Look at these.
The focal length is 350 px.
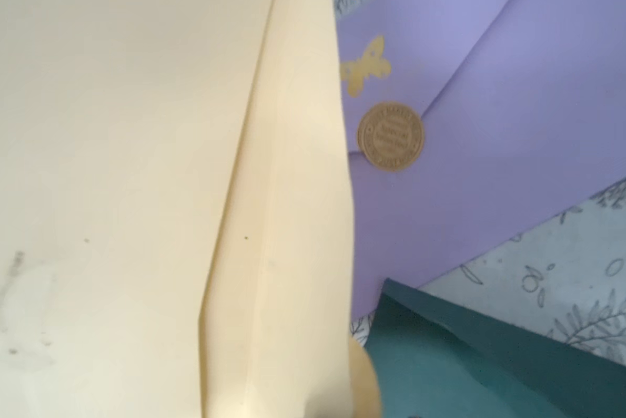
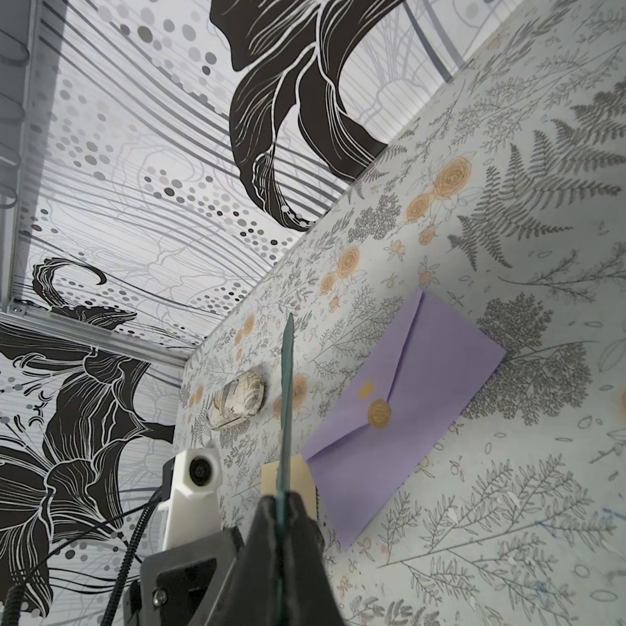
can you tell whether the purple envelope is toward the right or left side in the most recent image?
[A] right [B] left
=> [A] right
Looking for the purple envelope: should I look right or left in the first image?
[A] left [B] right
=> [B] right
